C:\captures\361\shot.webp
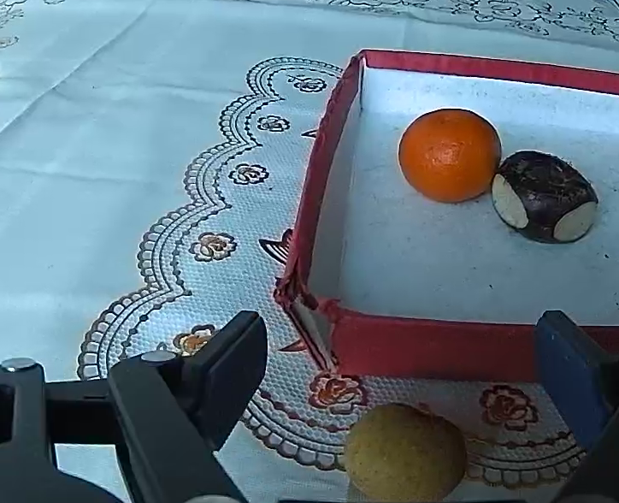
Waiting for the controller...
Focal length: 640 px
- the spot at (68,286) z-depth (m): 0.226
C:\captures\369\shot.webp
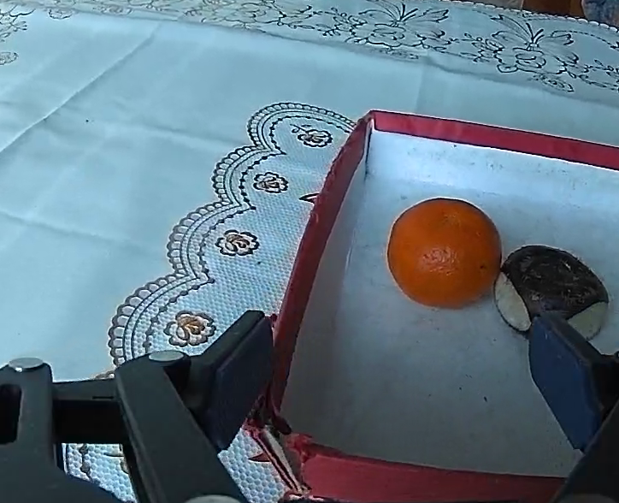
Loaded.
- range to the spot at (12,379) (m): 0.094
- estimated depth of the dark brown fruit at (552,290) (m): 0.219
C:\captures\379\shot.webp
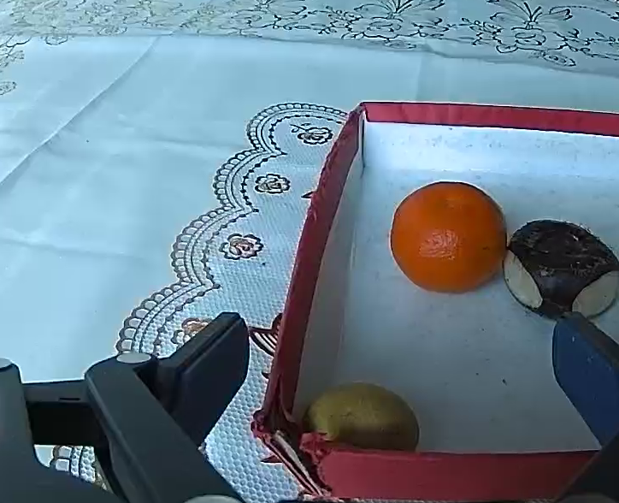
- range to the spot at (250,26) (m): 0.507
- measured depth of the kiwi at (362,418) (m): 0.163
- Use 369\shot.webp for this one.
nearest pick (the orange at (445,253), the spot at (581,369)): spot at (581,369)
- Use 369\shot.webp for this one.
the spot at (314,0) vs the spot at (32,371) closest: spot at (32,371)
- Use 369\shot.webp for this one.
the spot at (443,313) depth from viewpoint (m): 0.241
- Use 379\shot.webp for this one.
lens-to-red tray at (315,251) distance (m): 0.224
